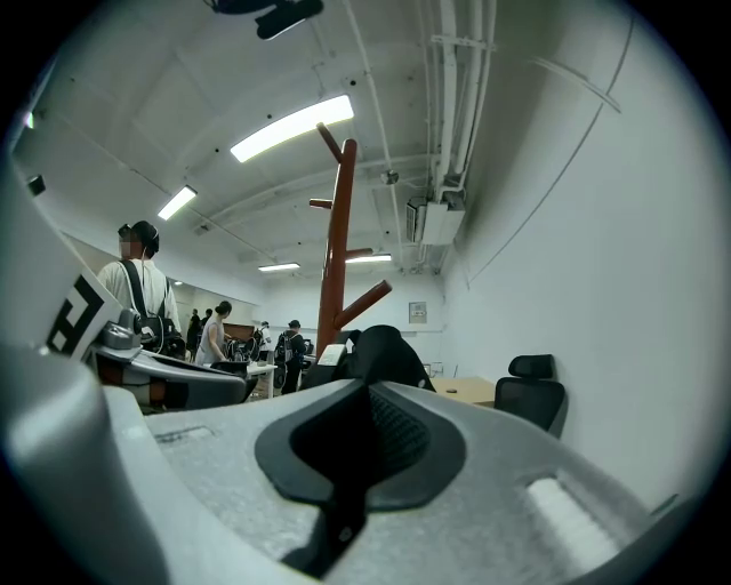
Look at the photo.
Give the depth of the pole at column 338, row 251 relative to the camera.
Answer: 0.25 metres
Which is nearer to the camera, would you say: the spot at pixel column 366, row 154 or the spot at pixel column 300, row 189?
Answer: The spot at pixel column 366, row 154
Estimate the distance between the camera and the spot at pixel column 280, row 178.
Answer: 2.40 metres
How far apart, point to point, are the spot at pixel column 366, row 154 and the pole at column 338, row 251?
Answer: 2.60 metres
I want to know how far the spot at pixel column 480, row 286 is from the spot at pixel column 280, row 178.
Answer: 3.57 metres
